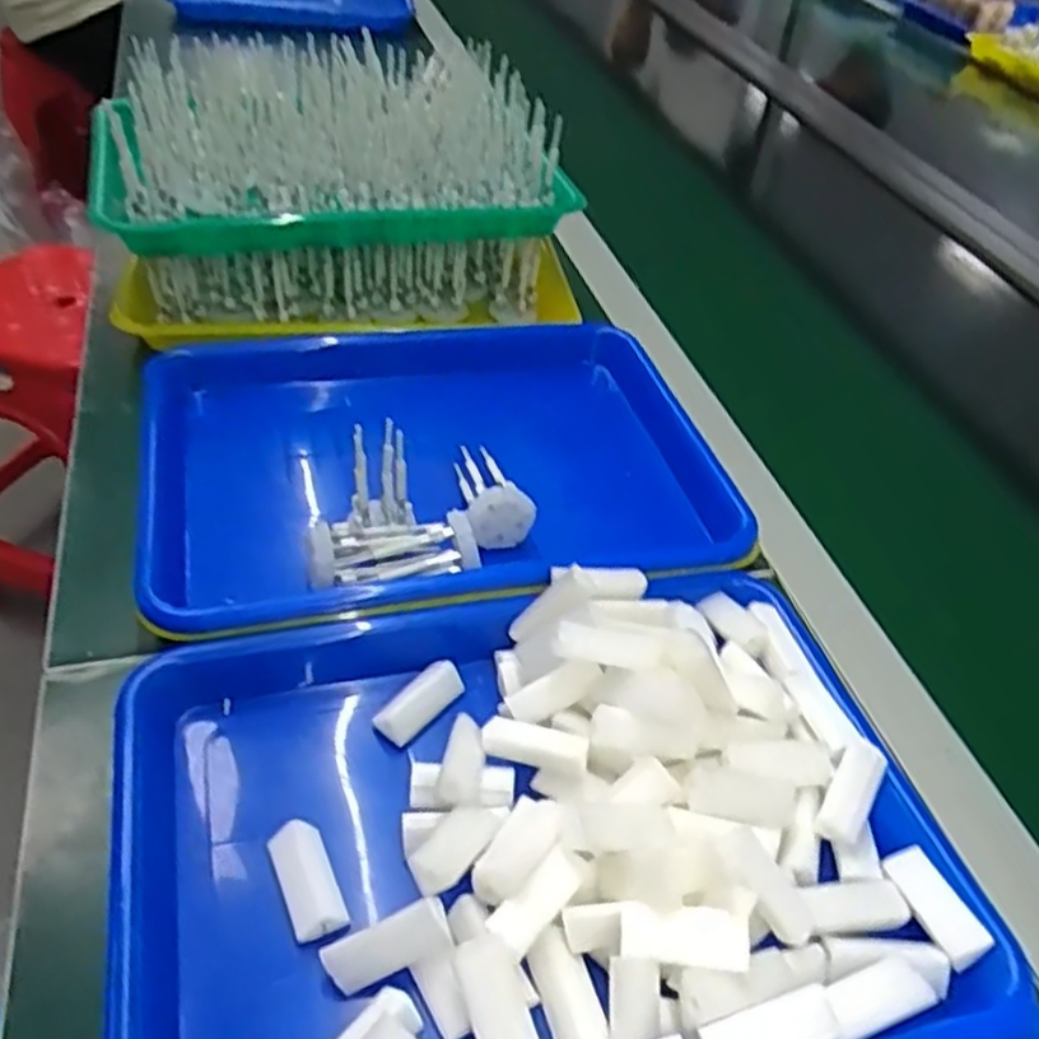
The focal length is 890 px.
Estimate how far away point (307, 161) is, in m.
0.611
